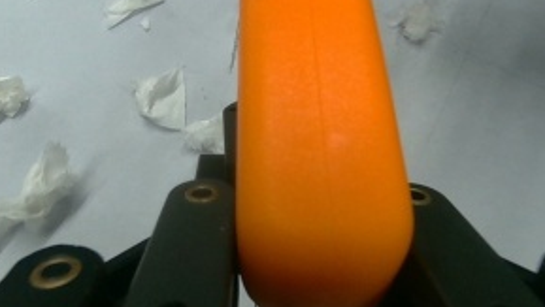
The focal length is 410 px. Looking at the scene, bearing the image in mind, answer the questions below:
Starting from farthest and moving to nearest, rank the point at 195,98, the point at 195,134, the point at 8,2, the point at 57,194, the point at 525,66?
the point at 525,66, the point at 8,2, the point at 195,98, the point at 195,134, the point at 57,194

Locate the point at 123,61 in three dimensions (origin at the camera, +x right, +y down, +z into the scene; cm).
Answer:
(-9.0, -5.6, 24.6)

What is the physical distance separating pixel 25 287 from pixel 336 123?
0.057 m

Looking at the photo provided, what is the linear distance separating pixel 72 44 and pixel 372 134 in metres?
0.232

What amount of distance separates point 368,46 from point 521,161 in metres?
0.203

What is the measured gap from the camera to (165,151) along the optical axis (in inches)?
8.65

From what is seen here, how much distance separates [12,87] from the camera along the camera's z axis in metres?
0.220

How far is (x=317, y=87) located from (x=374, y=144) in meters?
0.015

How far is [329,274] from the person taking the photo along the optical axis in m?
0.066

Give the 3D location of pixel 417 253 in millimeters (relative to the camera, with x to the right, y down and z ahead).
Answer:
(24, 17, 69)

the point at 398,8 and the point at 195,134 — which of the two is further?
the point at 398,8

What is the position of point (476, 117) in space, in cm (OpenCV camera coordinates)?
(12.4, -2.2, 25.4)

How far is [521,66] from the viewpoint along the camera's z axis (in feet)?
0.918

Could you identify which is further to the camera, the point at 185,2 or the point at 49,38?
the point at 185,2

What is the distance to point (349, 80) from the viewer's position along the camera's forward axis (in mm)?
80

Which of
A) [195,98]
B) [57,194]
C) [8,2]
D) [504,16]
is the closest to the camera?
[57,194]

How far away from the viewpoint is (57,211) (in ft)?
0.646

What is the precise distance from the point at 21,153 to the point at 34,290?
0.593 feet

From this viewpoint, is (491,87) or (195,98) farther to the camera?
(491,87)

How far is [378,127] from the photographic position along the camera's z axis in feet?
0.249

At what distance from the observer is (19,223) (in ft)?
0.630

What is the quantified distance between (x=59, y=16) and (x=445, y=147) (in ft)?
0.824

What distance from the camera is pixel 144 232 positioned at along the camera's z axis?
7.74 inches
